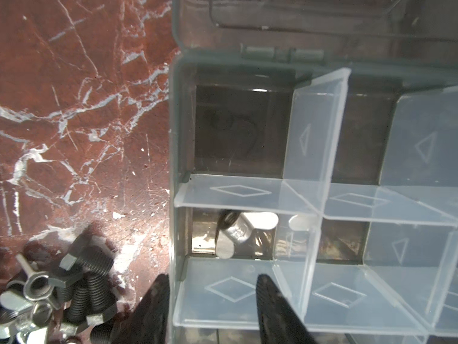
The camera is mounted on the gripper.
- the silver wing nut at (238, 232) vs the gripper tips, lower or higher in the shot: higher
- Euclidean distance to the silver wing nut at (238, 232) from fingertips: 0.053 meters
